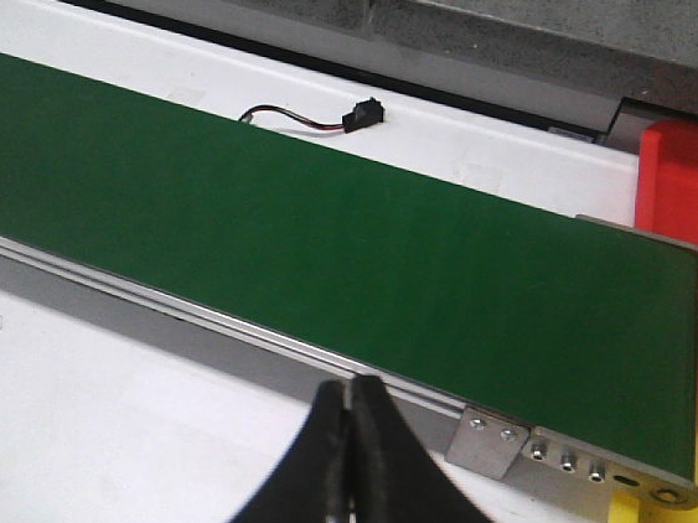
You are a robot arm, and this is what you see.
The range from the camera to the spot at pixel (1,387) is 0.377 m.
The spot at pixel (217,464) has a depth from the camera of 0.352 m.
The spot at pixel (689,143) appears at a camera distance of 0.505 m.
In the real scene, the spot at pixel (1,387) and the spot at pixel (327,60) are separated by 0.398 m, point to point.
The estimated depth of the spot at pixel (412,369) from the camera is 0.319 m.
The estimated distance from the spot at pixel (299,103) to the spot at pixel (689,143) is 0.333 m.
